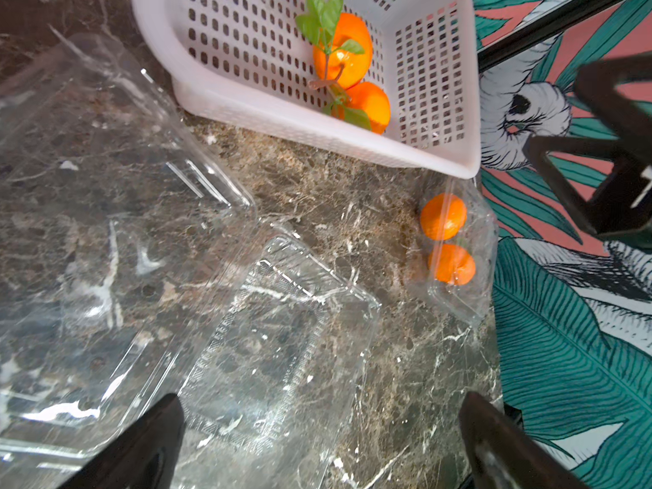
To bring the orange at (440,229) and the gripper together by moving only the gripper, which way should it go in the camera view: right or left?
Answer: Right
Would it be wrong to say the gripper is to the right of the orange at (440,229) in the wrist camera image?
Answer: Yes
